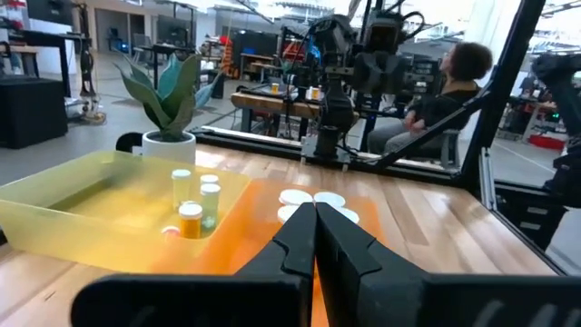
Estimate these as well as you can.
- Say the depth of point (488, 14). A rough figure will do. Don't use digits.
- Three hundred seventy-three centimetres
- Measure the yellow-bin bottles at (190, 218) to point (54, 54), straight line. A rough figure will do. Don't use digits.
- Four hundred fifty-seven centimetres
- Of the yellow-bin bottles at (190, 218) and point (557, 198), which sits deeper in the scene?
- Point (557, 198)
- depth of point (331, 22)
A rough figure will do. Don't use digits.
- Sixty-one centimetres
